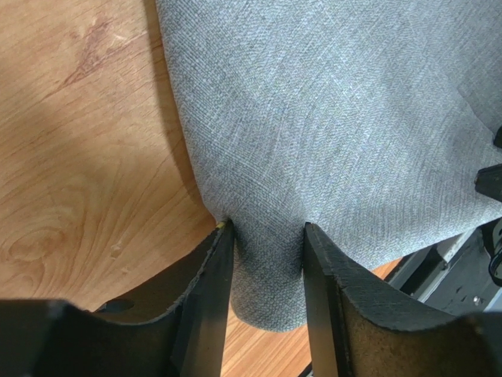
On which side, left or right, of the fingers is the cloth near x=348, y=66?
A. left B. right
B. right
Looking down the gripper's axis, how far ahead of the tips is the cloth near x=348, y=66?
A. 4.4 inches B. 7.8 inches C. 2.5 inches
C. 2.5 inches
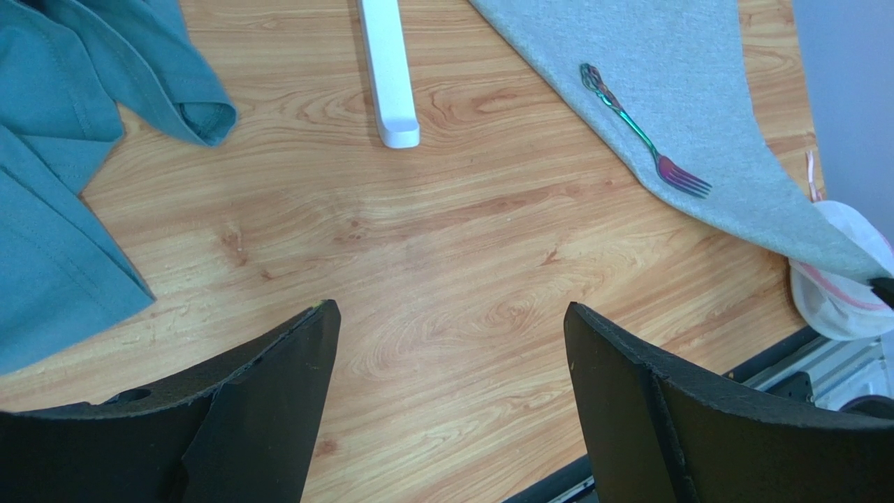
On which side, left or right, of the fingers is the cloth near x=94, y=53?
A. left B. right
A. left
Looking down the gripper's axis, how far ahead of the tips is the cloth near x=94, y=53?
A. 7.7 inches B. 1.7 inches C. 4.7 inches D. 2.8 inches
A. 7.7 inches
